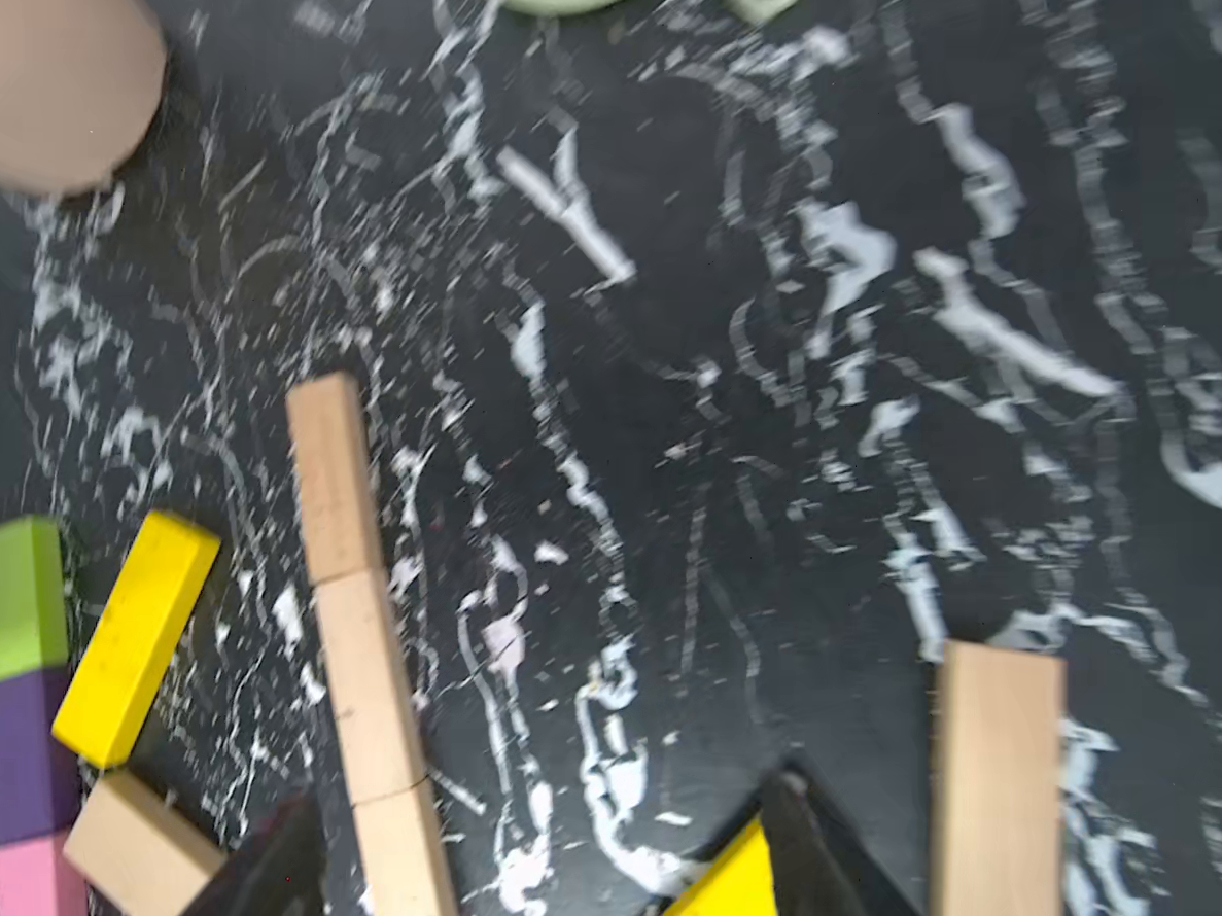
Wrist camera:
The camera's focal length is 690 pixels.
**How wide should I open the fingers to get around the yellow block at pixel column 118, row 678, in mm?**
33 millimeters

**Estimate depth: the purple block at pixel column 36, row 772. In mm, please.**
280 millimeters

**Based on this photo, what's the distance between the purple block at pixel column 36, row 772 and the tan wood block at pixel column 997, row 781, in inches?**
13.8 inches

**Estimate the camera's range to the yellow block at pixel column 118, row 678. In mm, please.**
280 millimeters

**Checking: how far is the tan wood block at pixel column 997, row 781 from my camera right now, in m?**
0.206 meters

